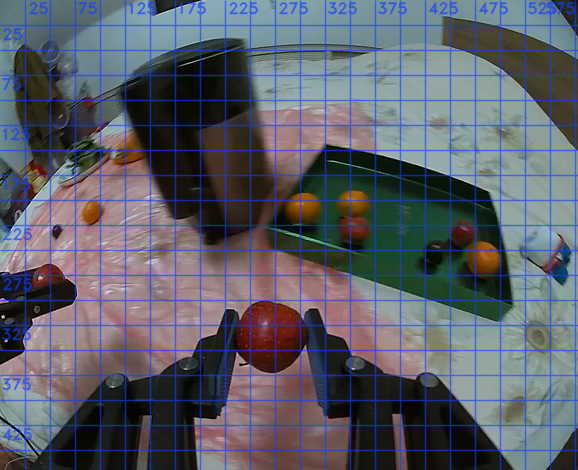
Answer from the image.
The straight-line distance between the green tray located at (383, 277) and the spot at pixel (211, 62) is 26.3 centimeters.
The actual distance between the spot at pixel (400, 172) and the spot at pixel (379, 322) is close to 26.4 centimeters.
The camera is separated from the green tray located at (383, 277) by 24.1 centimeters.
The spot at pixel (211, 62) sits 17.5 centimeters from the camera.
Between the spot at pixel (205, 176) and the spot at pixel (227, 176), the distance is 2.5 centimeters.
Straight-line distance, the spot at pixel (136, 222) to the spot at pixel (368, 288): 33.3 centimeters.
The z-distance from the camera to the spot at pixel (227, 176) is 26.8 centimeters.
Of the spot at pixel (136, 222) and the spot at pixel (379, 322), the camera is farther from the spot at pixel (136, 222).
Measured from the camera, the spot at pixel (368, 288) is 24.3 centimeters away.
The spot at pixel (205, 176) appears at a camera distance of 25.6 centimeters.
